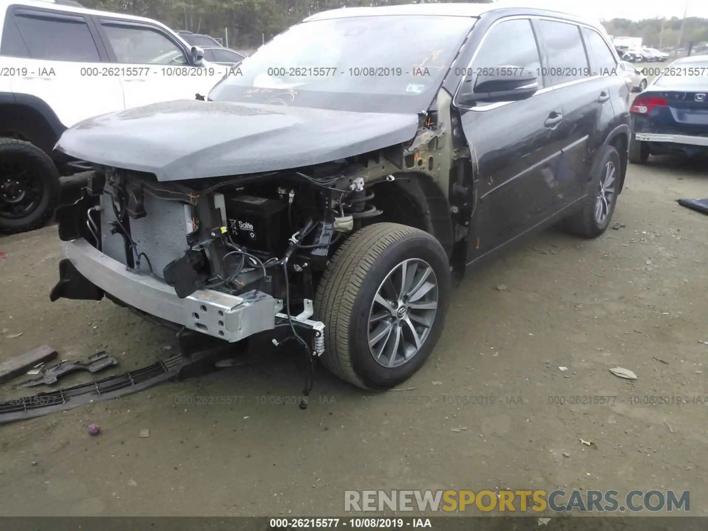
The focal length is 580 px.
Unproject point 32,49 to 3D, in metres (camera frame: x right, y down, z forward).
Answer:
(-3.03, -2.03, 5.49)

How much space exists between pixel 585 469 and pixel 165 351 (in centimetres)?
234

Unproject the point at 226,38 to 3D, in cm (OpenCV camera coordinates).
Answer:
(-546, -973, 2494)

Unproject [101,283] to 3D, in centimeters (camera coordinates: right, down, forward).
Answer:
(-126, 9, 289)

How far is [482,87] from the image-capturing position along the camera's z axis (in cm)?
330

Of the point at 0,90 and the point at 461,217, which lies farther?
the point at 0,90

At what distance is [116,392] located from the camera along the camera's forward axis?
119 inches

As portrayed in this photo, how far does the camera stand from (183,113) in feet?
9.71

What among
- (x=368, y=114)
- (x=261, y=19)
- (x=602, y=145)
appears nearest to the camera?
(x=368, y=114)

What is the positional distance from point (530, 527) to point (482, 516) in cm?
19

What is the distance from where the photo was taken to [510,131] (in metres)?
3.54

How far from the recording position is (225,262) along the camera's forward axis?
8.61 ft

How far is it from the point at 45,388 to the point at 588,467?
108 inches

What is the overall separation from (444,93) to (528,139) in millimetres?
828

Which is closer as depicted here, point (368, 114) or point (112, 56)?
point (368, 114)

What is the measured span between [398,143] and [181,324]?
4.41 ft

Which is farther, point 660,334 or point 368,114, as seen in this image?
point 660,334

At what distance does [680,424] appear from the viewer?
9.43 feet

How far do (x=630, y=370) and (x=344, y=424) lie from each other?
1.70 meters

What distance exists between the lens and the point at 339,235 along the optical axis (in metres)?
2.80

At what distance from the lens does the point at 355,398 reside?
3.05m

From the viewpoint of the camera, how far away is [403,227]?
118 inches

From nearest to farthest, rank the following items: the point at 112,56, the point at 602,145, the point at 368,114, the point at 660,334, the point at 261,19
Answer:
1. the point at 368,114
2. the point at 660,334
3. the point at 602,145
4. the point at 112,56
5. the point at 261,19
